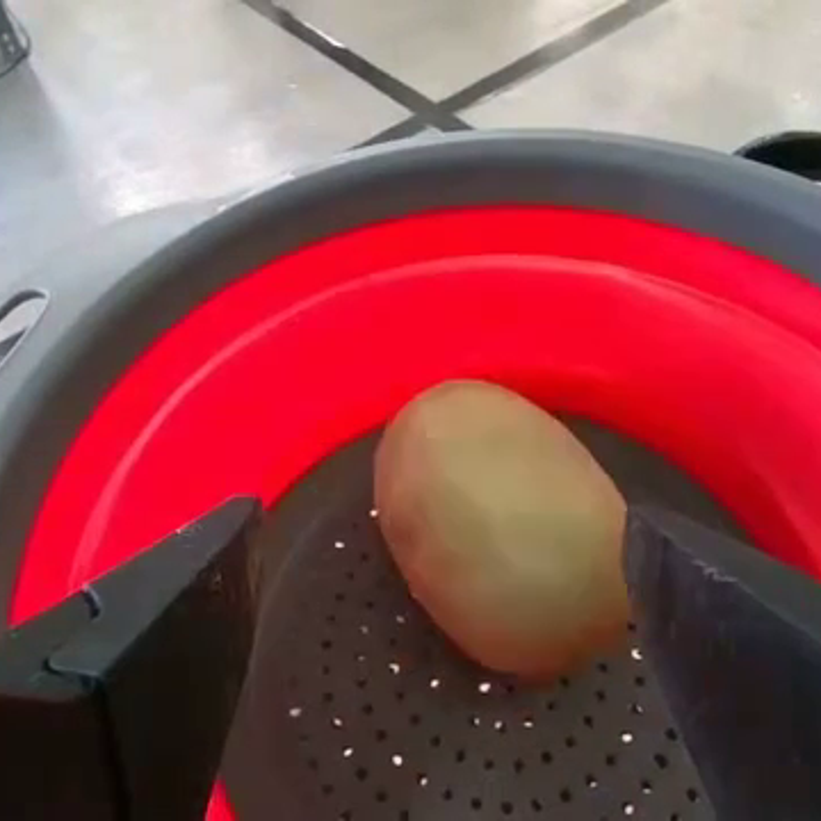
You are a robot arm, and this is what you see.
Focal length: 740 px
Horizontal alignment with the kiwi @ (500, 505) requires moving which way, left or right? right
would 1.6 centimetres of forward travel leave the gripper short of the kiwi @ (500, 505) yes
